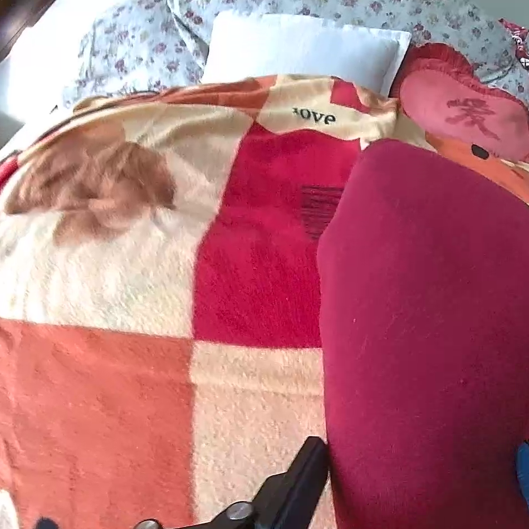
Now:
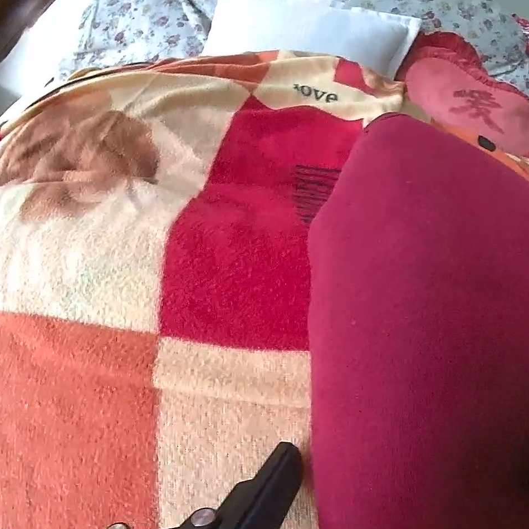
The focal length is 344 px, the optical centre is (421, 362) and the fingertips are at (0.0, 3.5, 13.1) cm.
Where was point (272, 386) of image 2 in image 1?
[291, 377]
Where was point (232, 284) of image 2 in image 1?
[255, 296]
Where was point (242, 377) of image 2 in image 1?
[265, 371]
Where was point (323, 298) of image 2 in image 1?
[331, 308]
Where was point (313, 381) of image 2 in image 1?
[326, 379]
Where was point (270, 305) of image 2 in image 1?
[288, 312]
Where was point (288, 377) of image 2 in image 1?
[304, 370]
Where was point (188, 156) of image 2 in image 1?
[202, 182]
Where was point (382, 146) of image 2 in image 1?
[377, 170]
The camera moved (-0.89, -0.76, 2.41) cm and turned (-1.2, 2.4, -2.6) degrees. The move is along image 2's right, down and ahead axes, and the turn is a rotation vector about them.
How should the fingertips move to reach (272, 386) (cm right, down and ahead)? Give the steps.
Match in image 1: (291, 377)
Lens distortion: small
Corrected for the turn = (291, 377) rotated by (1.2, -2.4, 2.6) degrees = (274, 364)
Parallax in y = 364 - 386 = -22 px
Pixels from centre = 364 - 362 = 2 px
Depth = (focal length * move down - pixels from centre * move ahead) / parallax = (344 * (-0.76) - 2 * 2.41) / (-22) = (-261.44 - 4.82) / (-22) = -266.26 / (-22) = 12.1 cm
Right of the camera ≈ -5.6 cm
Down from the camera ≈ 0.9 cm
Offset = (right, down, depth) - fingertips = (-5.6, 0.9, 12.1) - (0.0, 3.5, 13.1) = (-5.6, -2.6, -1.0) cm
Between the fingers? no
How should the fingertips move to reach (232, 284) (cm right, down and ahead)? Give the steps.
Match in image 1: (255, 296)
Lens distortion: too large to triangulate
Depth by eye ≈ 11.6 cm
Right of the camera ≈ -7.3 cm
Down from the camera ≈ -3.0 cm
Offset = (right, down, depth) - fingertips = (-7.3, -3.0, 11.6) - (0.0, 3.5, 13.1) = (-7.3, -6.5, -1.5) cm
Between the fingers? no
